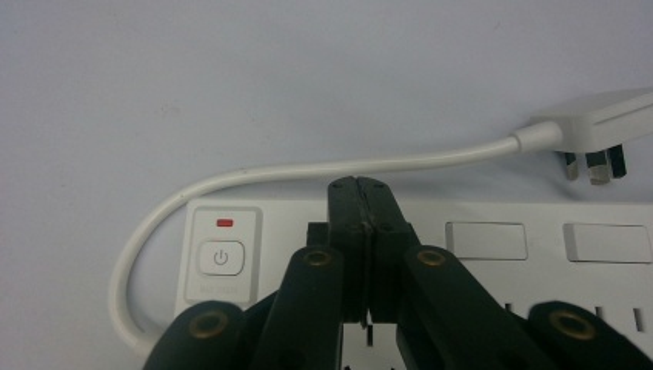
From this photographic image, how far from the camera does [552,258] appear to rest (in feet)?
0.388

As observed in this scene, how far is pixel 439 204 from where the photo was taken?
0.126 metres

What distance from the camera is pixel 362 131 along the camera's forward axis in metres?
0.162

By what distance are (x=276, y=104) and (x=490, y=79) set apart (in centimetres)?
10.6

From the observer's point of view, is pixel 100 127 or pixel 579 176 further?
pixel 100 127

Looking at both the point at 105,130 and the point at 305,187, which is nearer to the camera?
the point at 305,187

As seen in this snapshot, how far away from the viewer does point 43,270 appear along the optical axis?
0.529 feet

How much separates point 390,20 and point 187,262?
6.02 inches

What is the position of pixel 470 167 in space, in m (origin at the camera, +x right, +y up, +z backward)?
(0.066, 0.008, -0.153)

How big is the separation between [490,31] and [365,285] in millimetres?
155

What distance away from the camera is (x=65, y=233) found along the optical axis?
0.165 metres

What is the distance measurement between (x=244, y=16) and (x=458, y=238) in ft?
0.524

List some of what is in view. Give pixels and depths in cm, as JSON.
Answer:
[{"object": "plug", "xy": [592, 131], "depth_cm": 12.3}, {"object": "power button", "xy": [222, 258], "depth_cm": 12.7}]

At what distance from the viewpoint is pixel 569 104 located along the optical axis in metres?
0.148

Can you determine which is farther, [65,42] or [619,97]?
[65,42]

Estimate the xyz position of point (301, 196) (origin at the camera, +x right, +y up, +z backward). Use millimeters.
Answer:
(-11, -5, -153)

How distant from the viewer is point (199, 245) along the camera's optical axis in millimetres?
130

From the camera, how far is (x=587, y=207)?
0.120m
